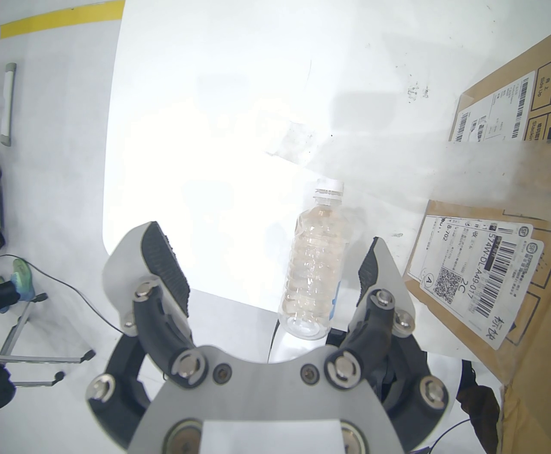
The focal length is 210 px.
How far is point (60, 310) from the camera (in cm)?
120.7
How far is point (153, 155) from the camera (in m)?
0.29
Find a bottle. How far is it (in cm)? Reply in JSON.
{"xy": [317, 266], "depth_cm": 22.0}
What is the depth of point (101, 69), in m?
0.92
